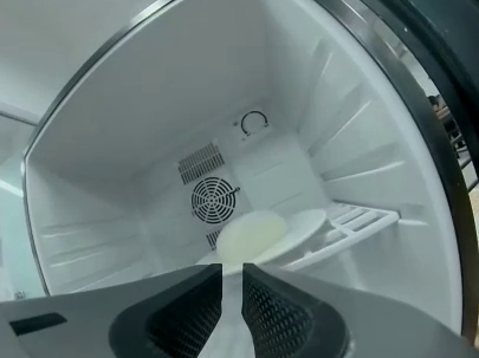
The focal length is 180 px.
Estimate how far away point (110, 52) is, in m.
0.136
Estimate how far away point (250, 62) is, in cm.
21.3
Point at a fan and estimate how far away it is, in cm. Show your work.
Location: (212, 200)
Edges: (203, 221), (224, 180)
Span in pixels = √((224 - 203)² + (221 - 180)²) = 46 px
Real span ≈ 8.2 cm
Depth = focal length · real span / span in pixels = 180 · 8.2 / 46 = 32.1 cm
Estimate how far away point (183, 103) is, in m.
0.248
